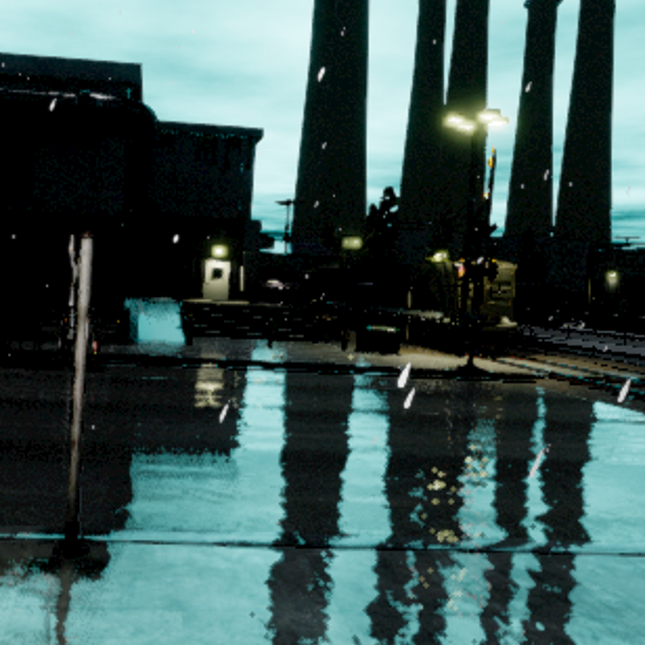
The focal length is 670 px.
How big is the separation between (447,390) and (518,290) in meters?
30.2

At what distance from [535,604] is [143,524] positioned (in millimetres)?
3954

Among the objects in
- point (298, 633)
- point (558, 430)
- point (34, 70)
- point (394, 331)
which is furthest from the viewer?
point (394, 331)

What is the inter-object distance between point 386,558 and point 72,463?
3096 millimetres

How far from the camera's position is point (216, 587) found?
5559 millimetres

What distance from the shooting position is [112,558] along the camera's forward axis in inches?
229

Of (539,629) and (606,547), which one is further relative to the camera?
(606,547)

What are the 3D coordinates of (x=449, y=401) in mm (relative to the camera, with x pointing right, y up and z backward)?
(3143, -2073, -18940)

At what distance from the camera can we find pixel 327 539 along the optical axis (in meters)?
6.91

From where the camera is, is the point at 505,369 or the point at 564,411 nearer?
the point at 564,411

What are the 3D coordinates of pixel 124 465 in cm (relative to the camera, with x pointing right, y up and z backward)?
(-296, -214, -961)

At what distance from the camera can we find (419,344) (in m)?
35.0

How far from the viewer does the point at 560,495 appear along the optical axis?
10661 millimetres

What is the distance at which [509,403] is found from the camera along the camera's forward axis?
19.5 metres

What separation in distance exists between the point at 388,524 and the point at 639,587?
8.60ft

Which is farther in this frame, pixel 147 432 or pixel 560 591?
pixel 147 432

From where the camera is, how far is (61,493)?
811 cm

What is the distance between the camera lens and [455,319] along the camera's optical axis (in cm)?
3144

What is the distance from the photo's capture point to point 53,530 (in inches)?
243

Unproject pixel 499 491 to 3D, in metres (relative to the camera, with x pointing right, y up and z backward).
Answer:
(2.42, -2.43, -10.52)

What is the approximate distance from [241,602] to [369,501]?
4.10 metres

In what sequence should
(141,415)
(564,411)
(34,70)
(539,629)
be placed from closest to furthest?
(539,629) → (141,415) → (564,411) → (34,70)

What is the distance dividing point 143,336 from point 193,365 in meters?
6.71
